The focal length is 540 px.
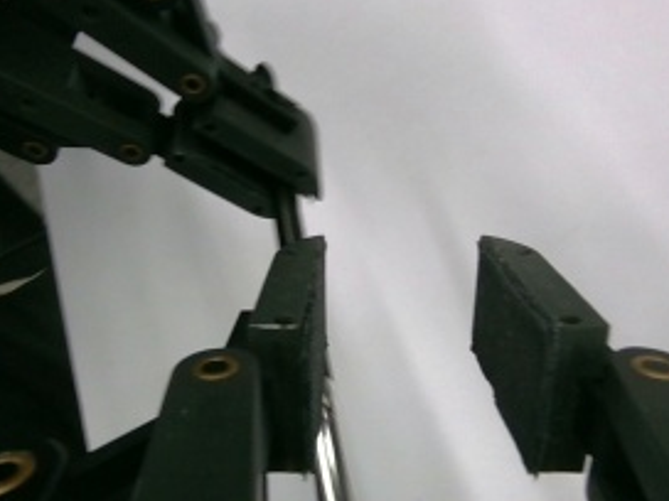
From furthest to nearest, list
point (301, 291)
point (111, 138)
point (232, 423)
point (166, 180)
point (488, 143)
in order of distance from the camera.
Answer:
1. point (166, 180)
2. point (488, 143)
3. point (111, 138)
4. point (301, 291)
5. point (232, 423)

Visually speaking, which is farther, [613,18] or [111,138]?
[613,18]

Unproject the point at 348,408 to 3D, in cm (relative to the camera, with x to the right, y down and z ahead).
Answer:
(0.5, 5.8, 19.7)

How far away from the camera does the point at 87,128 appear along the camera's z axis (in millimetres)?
126

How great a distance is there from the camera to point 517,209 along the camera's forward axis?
0.214 meters

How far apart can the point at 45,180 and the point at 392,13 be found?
0.187m

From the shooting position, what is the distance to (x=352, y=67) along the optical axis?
255mm

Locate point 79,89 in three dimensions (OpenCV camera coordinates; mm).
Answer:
(-58, -37, 123)

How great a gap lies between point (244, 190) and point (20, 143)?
0.053 metres

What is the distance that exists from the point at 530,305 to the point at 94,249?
0.212 metres

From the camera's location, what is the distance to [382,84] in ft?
0.815

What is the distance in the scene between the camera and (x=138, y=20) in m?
0.105

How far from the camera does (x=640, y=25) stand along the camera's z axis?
23.5 cm

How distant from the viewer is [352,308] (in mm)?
211

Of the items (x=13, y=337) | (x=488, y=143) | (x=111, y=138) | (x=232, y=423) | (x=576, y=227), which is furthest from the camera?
(x=13, y=337)

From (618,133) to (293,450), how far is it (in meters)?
0.203

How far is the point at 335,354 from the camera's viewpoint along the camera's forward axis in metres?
0.206

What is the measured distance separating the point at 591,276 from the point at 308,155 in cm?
12.3

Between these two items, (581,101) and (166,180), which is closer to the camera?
(581,101)

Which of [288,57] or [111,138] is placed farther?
[288,57]

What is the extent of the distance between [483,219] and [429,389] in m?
0.071

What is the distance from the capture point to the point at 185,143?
0.429 ft

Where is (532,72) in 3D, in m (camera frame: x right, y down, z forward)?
(0.089, -0.080, 0.237)
